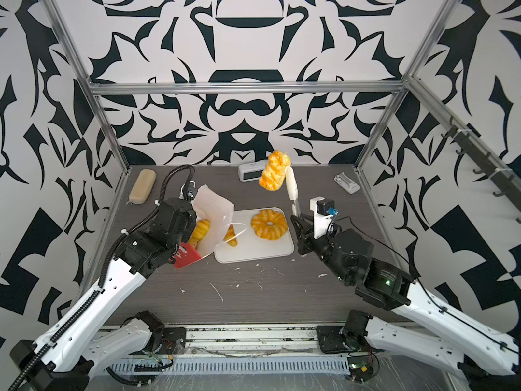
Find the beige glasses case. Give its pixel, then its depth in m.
(144, 181), 1.118 m
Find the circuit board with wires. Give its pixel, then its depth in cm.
(359, 367), 71.6 cm
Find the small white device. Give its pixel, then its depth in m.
(342, 179), 1.162 m
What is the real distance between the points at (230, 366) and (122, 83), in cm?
104.0
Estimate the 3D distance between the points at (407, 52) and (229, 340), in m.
1.152
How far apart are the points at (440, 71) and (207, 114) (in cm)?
83.5
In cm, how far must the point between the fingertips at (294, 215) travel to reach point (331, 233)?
10.6
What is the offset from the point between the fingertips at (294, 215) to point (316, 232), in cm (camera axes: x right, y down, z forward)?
2.4, 2.8, -10.4
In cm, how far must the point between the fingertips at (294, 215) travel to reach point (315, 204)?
12.1
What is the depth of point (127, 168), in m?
1.258
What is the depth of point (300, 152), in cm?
122.6
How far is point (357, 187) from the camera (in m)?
1.133
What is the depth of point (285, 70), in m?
0.920
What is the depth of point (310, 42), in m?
0.847
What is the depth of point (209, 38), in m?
0.833
